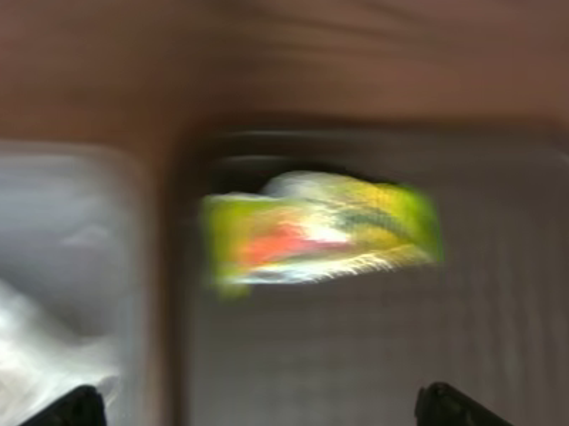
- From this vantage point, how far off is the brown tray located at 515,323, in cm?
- 28.6 centimeters
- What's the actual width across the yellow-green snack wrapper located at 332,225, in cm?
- 6.1 centimeters
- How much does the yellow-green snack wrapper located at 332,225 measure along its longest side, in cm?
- 13.7 centimeters
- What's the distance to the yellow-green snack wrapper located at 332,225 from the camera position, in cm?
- 25.9 centimeters
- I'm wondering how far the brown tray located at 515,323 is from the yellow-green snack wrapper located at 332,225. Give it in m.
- 0.136 meters
